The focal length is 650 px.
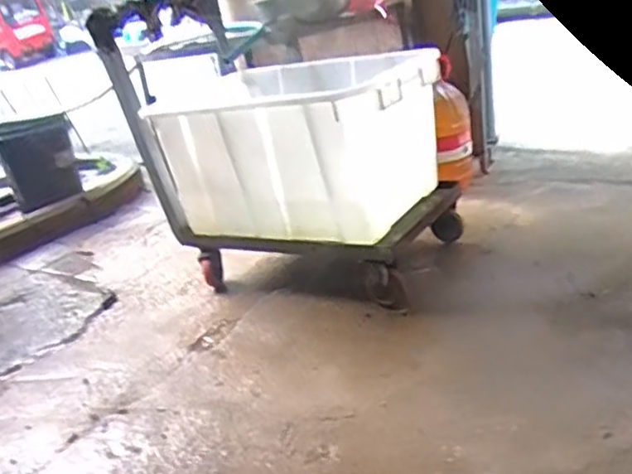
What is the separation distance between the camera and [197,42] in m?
2.735

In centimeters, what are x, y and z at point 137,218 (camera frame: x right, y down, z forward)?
(-74.9, -7.8, 271.8)

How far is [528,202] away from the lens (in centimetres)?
207.3

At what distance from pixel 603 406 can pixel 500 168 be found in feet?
4.684

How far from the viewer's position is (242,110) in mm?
1554

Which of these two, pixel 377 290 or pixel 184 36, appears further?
pixel 184 36

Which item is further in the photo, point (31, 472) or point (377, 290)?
point (377, 290)

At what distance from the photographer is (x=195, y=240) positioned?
5.727ft

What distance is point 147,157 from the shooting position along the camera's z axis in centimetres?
209.5

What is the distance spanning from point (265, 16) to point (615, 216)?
1307mm

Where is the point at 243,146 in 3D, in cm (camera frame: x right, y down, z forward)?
(-18.7, -23.2, 166.3)

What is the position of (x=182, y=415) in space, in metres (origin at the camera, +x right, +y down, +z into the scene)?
(-0.254, 0.341, 1.239)

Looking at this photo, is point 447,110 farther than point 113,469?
Yes

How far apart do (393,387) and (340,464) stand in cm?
23.6

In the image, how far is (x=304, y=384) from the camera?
1264 millimetres

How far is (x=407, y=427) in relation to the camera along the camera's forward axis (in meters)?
1.128

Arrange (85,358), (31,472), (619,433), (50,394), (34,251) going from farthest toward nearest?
(34,251) → (85,358) → (50,394) → (31,472) → (619,433)

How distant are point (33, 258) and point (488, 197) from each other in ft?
5.531

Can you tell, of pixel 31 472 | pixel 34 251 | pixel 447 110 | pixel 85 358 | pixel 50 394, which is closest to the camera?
pixel 31 472

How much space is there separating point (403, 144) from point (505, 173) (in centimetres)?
97.3

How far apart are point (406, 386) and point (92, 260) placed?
1.487m

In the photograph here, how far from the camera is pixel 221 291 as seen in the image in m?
1.847

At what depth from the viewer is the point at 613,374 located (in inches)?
47.12
